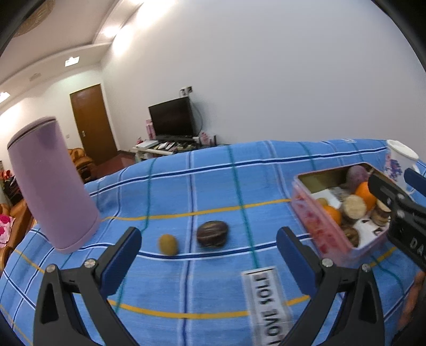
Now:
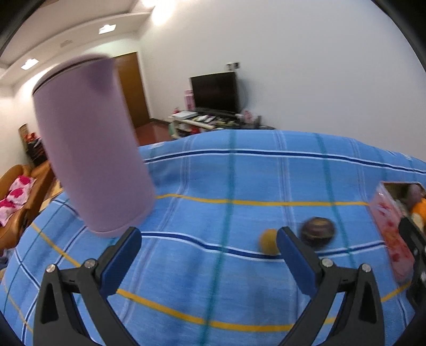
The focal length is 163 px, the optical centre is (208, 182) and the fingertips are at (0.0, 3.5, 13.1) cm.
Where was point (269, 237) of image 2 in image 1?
[165, 242]
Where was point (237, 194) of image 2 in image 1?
[153, 211]
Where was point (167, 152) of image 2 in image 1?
[107, 184]
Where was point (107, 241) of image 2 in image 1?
[67, 255]
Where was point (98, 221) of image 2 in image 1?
[59, 240]
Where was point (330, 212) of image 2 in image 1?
[237, 215]
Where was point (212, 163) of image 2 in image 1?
[135, 188]
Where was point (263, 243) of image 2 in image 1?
[162, 246]
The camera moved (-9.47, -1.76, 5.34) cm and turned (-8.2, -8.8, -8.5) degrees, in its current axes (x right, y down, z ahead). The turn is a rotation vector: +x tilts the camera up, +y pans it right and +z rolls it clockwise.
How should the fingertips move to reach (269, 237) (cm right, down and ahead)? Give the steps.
Match in image 1: (165, 242)
Lens distortion: too large to triangulate
Estimated depth ~ 14.6 cm
Right of the camera ~ 5.9 cm
Down from the camera ~ 5.5 cm
From the fingertips = (right, down, depth) - fingertips = (5.9, 5.5, 14.6) - (0.0, 3.5, 13.1) = (5.9, 2.0, 1.5) cm
Between the fingers? no
